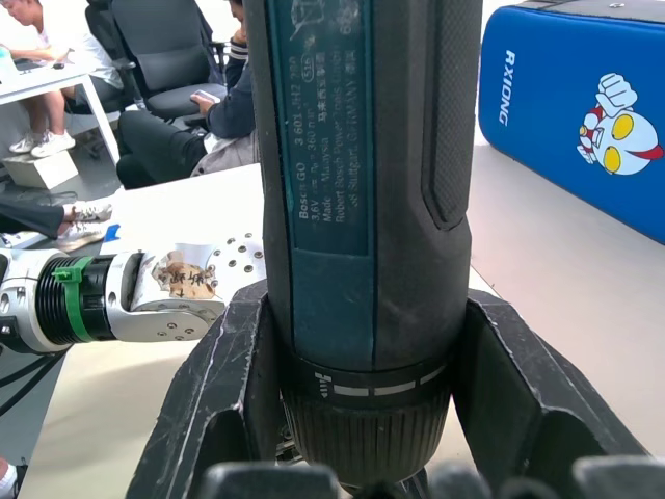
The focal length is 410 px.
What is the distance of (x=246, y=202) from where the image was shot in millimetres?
592

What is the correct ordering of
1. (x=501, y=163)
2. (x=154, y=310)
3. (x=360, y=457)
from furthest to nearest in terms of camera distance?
(x=501, y=163) → (x=154, y=310) → (x=360, y=457)

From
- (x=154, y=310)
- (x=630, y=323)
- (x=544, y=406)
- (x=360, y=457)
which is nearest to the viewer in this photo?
(x=544, y=406)

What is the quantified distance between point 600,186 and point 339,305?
0.512 meters

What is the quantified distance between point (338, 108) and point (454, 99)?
0.68 inches

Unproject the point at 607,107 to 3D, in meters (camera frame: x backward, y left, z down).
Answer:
(-0.433, -0.296, -0.149)

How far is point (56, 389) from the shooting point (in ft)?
1.132

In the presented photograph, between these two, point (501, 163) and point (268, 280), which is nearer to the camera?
point (268, 280)

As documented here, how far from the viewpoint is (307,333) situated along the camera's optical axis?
69 millimetres

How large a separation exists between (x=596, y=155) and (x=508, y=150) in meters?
0.147

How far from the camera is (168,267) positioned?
0.809 ft

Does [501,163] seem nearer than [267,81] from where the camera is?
No

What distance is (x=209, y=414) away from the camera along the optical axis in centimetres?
5.6

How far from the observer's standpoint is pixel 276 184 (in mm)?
63

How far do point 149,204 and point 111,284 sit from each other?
40.8 centimetres

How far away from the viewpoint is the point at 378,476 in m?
0.080

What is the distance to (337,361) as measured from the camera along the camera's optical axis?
0.227 feet

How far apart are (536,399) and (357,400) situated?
0.029 meters

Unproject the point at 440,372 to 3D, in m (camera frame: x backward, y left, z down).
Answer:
(-0.074, -0.020, 0.023)

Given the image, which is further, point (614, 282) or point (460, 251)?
point (614, 282)

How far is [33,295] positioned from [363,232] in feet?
0.905

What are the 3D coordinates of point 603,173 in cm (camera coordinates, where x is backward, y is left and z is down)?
(-45.8, -30.8, -8.3)

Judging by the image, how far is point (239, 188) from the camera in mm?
629
